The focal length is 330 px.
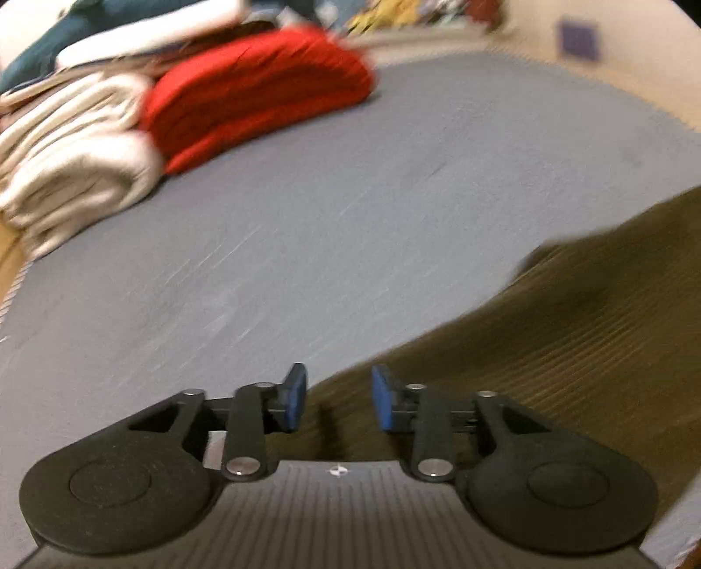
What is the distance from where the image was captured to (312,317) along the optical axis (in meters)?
0.30

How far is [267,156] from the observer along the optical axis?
24.65 inches

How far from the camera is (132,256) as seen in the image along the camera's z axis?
0.50 metres

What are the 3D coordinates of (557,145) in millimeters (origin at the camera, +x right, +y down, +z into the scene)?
(375, -257, 431)

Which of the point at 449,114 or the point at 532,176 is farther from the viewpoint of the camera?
the point at 449,114

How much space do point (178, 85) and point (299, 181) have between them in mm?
413

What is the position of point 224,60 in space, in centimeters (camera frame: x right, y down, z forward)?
(-25.9, -51.4, 55.1)

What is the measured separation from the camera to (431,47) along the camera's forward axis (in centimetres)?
110.5

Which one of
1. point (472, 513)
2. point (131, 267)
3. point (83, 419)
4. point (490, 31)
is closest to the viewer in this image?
point (472, 513)

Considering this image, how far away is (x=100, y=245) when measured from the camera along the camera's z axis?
58.9 cm

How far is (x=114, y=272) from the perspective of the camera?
18.95 inches

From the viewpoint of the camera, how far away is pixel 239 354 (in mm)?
294

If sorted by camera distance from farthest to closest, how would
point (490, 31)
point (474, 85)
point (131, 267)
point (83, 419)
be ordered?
point (490, 31), point (474, 85), point (131, 267), point (83, 419)

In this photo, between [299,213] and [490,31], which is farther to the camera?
[490,31]

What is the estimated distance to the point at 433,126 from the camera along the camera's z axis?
0.55m

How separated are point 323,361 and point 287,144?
1.794 ft

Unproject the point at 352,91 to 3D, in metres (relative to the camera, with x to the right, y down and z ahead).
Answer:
(0.027, -0.509, 0.709)

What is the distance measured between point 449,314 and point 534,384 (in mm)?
100

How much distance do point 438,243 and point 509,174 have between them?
0.612 feet

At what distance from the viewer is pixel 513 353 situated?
20.9 centimetres

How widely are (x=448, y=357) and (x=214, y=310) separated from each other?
9.90 inches

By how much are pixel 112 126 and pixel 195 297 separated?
24.11 inches

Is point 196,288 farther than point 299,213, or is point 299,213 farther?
point 299,213
